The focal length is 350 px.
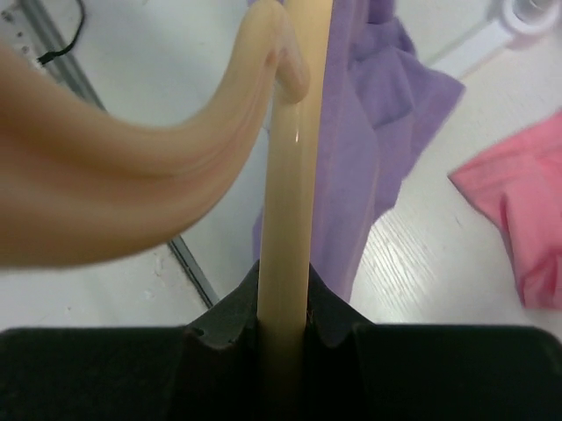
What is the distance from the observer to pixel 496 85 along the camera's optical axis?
368 mm

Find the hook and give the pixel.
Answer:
[132, 202]

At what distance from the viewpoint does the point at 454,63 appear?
0.36 m

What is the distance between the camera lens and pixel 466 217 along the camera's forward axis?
367 mm

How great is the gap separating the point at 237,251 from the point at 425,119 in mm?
256

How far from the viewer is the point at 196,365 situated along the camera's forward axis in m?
0.04

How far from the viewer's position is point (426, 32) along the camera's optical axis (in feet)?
1.25

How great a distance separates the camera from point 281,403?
88 millimetres

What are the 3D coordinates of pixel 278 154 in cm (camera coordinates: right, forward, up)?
(-0.2, 9.5, 1.6)

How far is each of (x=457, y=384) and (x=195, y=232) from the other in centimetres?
39.8

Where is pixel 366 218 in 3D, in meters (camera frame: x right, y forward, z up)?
(0.078, 0.331, -0.006)

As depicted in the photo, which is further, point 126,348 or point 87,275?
point 87,275

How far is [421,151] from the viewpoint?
1.228 ft

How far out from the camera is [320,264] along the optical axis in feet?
1.03

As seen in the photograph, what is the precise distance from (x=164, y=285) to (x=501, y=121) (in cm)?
41.9

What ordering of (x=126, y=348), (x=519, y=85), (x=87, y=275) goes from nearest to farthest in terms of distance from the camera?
(x=126, y=348) → (x=519, y=85) → (x=87, y=275)

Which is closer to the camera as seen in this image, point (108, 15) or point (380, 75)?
point (380, 75)

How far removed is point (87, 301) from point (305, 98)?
0.43 metres
